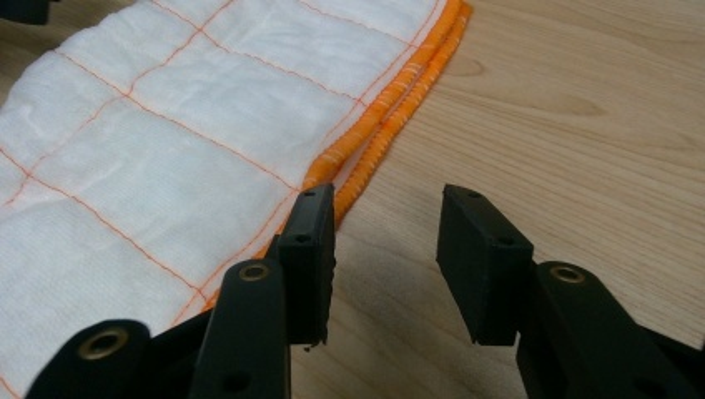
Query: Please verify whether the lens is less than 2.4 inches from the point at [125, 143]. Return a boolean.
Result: false
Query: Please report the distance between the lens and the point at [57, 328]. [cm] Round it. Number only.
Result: 10
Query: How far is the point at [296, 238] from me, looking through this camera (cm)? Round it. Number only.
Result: 7
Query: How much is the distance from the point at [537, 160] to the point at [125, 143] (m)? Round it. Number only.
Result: 0.15
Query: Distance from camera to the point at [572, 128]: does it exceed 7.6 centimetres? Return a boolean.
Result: true
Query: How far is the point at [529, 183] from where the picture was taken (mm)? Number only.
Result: 132
